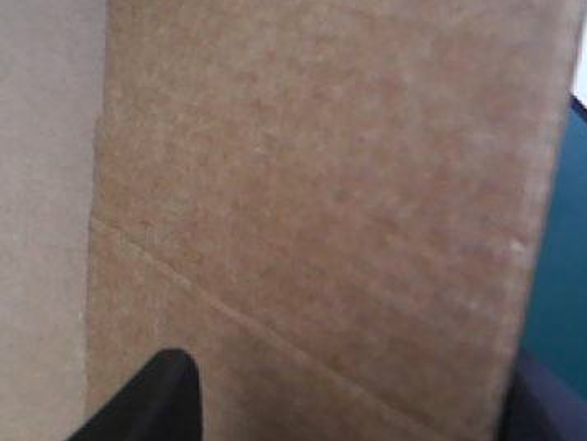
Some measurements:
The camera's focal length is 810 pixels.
How far does the camera sit from the surface at column 168, row 211? (Unit: millimeters) Digits only.
172
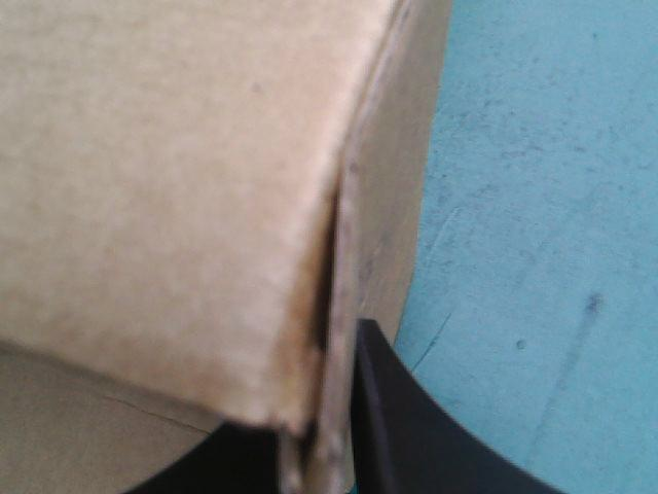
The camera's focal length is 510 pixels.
How far does the camera sit from the surface at column 579, row 437? (Unit: millimeters) Digits only.
211
